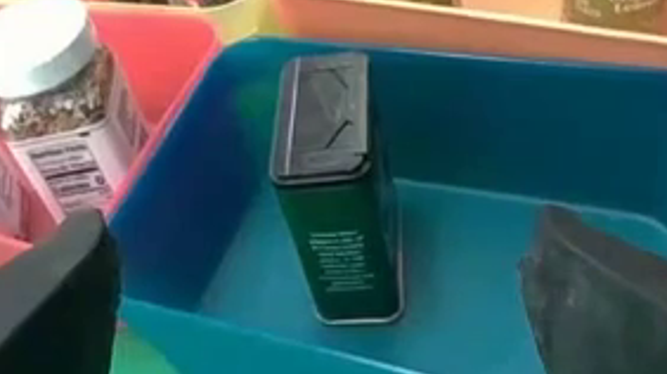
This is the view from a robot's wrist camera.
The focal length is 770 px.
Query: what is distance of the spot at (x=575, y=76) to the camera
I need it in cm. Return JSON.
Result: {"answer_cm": 26.9}
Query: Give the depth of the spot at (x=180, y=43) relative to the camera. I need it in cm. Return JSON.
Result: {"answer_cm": 33.6}
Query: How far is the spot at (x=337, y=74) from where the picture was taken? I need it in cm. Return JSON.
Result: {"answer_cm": 25.8}
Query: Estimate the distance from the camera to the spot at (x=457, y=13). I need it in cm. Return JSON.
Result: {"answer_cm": 27.5}
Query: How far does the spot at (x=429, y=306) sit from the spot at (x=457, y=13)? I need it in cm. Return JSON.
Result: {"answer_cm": 10.8}
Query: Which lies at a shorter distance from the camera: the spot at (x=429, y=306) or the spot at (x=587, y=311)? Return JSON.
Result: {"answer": "spot at (x=587, y=311)"}
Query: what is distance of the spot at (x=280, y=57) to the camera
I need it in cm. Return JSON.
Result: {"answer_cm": 30.9}
